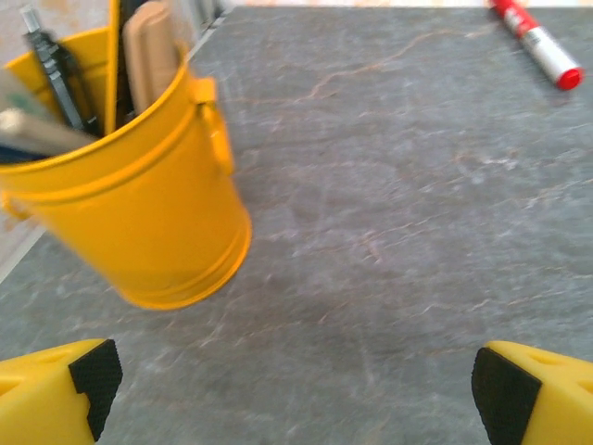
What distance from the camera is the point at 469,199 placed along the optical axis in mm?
224

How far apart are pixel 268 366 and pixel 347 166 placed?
0.469ft

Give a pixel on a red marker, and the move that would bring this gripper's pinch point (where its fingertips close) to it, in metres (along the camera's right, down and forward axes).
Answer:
(537,42), offset (0.197, -0.181, 0.198)

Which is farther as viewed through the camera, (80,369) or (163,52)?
(163,52)

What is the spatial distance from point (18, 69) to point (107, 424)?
0.564ft

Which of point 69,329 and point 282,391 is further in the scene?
point 69,329

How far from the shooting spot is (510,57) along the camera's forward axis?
0.304m

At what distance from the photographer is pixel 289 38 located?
1.236 feet

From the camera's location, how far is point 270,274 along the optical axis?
0.212m

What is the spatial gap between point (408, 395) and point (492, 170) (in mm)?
154

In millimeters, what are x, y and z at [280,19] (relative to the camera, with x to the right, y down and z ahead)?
(-13, -227, 404)

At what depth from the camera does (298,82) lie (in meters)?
0.325

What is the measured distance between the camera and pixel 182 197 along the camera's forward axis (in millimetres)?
157

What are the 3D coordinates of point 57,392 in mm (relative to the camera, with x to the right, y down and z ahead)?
(-46, 33, 71)

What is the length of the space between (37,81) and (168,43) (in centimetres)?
8.4

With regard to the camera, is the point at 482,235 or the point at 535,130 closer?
the point at 482,235

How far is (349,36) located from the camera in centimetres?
36.2

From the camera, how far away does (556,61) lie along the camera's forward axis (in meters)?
0.272
